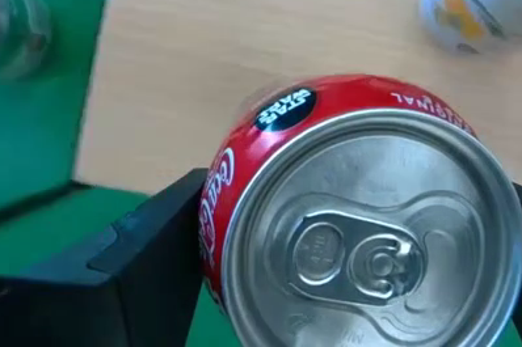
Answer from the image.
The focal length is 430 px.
Straight-line distance, gripper fingertips to the red cola can at 362,220?
Answer:
3.6 cm
